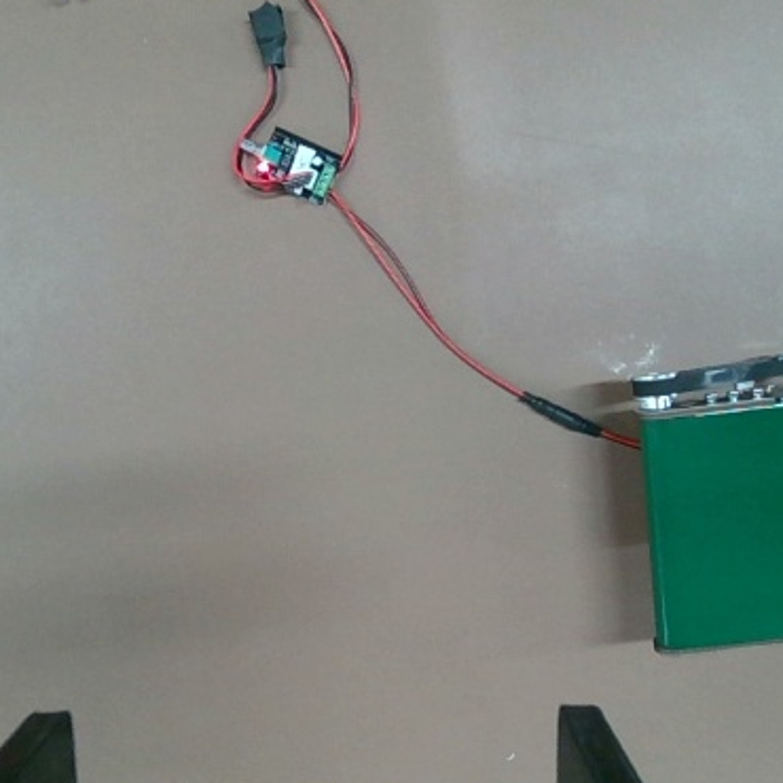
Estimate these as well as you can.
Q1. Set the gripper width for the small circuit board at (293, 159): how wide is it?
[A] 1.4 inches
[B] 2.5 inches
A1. [A] 1.4 inches

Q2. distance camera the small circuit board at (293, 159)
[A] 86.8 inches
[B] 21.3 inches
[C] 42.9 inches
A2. [B] 21.3 inches

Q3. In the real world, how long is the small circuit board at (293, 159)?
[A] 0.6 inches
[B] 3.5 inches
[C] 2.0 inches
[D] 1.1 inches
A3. [C] 2.0 inches

